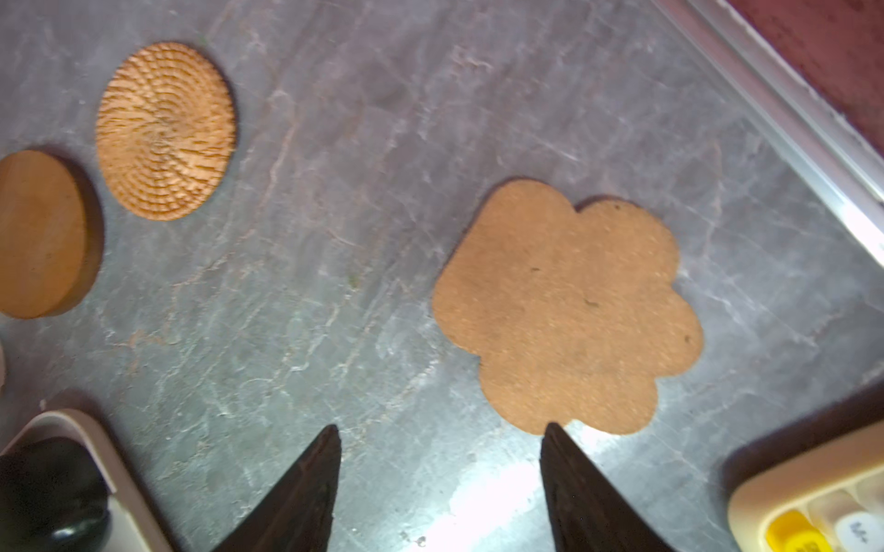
In gripper terms, how much left/right and up/down until the tool tip points at the tan scalloped coaster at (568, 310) in meters?
Answer:
Translate 0.066 metres right and 0.001 metres up.
What's the forward offset of the tan scalloped coaster from the fingertips along the tool axis in meters?
Answer:
0.070 metres.
